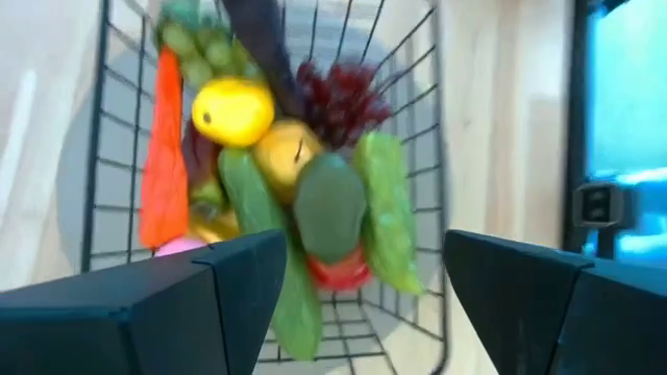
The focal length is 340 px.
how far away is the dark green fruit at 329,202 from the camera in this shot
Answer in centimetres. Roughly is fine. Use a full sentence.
The dark green fruit at 329,202 appears at a camera distance of 22 centimetres.

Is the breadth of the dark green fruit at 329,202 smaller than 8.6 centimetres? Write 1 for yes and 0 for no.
1

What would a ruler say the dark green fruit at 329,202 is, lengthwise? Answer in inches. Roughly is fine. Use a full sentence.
Along its longest axis, the dark green fruit at 329,202 measures 3 inches.

